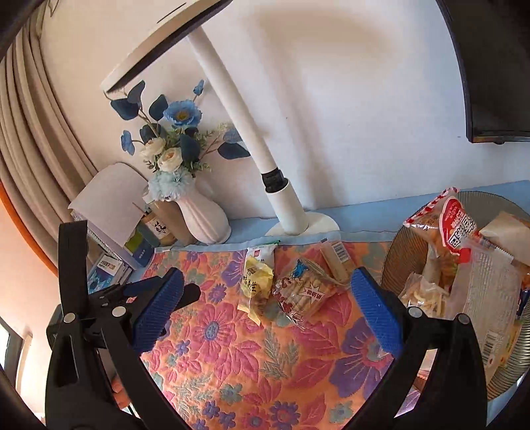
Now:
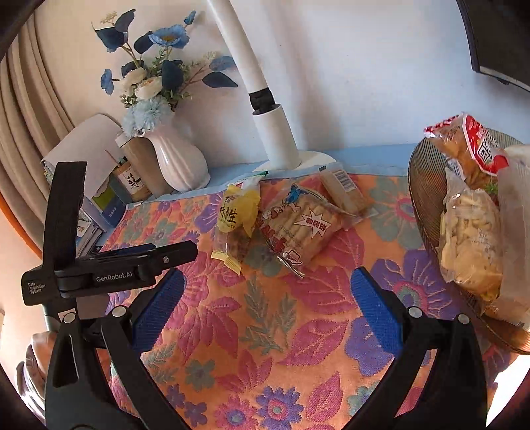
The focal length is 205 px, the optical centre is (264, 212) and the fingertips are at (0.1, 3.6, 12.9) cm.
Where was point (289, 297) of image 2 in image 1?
[294, 342]
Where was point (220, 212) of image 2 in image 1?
[244, 278]
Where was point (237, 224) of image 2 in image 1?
[257, 291]
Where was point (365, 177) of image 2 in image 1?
[360, 245]
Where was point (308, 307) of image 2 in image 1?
[307, 350]
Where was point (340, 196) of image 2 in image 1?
[336, 267]
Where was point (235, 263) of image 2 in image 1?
[255, 316]
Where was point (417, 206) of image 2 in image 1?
[390, 281]
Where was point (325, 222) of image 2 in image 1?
[321, 293]
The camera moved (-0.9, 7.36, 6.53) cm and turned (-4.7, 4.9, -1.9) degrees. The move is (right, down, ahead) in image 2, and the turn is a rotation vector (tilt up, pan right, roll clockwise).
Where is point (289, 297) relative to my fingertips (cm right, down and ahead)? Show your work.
Match in image 1: (294, 342)
Lens distortion: too large to triangulate
Estimated depth ≈ 17.6 cm
Right of the camera ≈ 2.3 cm
Down from the camera ≈ 7.8 cm
Offset = (right, down, depth) − fingertips = (2.3, 7.8, 17.6) − (0.1, 3.6, 12.9) = (2.2, 4.2, 4.7) cm
Is that point where the fingertips would close? no
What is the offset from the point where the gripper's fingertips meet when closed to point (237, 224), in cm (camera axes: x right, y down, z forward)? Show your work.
Match in image 1: (257, 291)
Lens distortion: too large to triangulate
Estimated depth ≈ 20.5 cm
Right of the camera = (x − centre x) × depth ÷ focal length = (237 − 264) × 20.5 ÷ 205 = -2.7 cm
Down from the camera = (y − centre y) × depth ÷ focal length = (224 − 212) × 20.5 ÷ 205 = 1.2 cm
Offset = (right, down, depth) − fingertips = (-2.7, 1.2, 20.5) − (0.1, 3.6, 12.9) = (-2.8, -2.4, 7.6) cm
Is that point where the fingertips would close? no
